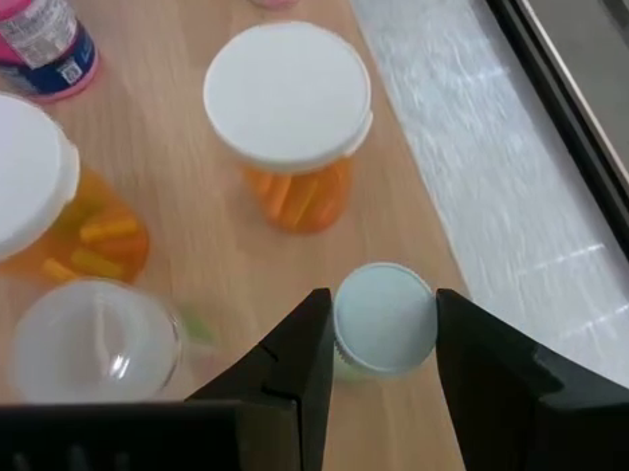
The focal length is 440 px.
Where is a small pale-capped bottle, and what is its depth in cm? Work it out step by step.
Location: (384, 318)
Endpoints: (384, 262), (384, 377)
Span in the image = 377 - 262 = 115 px
Real span ~ 2.7 cm
Distance = focal length * real span / span in the image = 440 * 2.7 / 115 = 10.3 cm
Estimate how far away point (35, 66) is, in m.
0.167
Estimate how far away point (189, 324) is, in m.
0.159
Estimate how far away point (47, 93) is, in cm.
18.2
